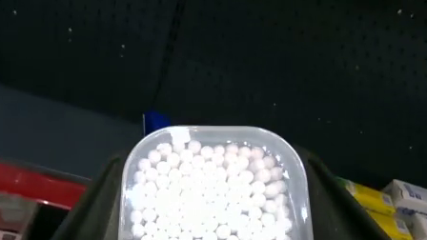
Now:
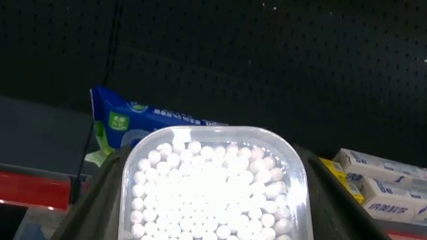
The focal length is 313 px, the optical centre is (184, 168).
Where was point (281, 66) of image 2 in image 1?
[338, 83]
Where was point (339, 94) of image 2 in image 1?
[400, 116]
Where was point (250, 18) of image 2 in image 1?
[309, 34]
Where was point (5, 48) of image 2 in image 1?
[68, 53]
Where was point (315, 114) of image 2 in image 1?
[369, 135]
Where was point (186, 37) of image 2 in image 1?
[240, 50]
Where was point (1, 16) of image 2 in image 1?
[67, 25]
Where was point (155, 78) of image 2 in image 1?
[206, 88]
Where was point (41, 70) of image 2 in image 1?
[99, 75]
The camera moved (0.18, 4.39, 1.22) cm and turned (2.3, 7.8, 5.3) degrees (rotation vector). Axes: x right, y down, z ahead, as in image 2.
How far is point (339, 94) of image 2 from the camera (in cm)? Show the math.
Same point in image 1: (400, 116)
Lens distortion: small
Corrected for the turn = (400, 116) rotated by (-2.3, -7.8, -5.3) degrees = (337, 116)
Shift in y = 116 - 94 = 22 px
Pixels from centre = 116 - 168 = -52 px
Depth = (focal length × move down - pixels from centre × move ahead) / shift = (313 × 4.39 - (-52) × 1.22) / 22 = (1374.07 - (-63.44)) / 22 = 1437.51 / 22 = 65.3 cm
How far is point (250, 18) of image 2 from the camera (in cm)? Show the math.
Same point in image 1: (309, 34)
Lens distortion: small
Corrected for the turn = (309, 34) rotated by (-2.3, -7.8, -5.3) degrees = (249, 45)
Shift in y = 45 - 18 = 27 px
Pixels from centre = 45 - 168 = -123 px
Depth = (focal length × move down - pixels from centre × move ahead) / shift = (313 × 4.39 - (-123) × 1.22) / 27 = (1374.07 - (-150.06)) / 27 = 1524.13 / 27 = 56.4 cm
